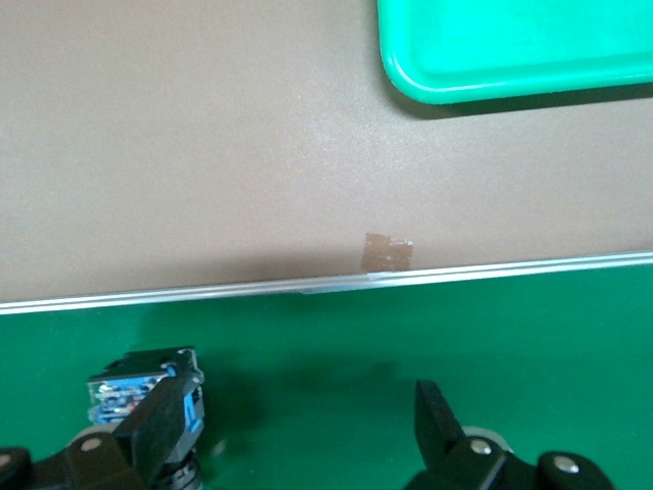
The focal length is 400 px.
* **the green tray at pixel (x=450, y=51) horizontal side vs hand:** Right
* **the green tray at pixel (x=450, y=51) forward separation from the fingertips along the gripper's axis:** 80 mm
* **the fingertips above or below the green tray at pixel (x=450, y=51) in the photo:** Below
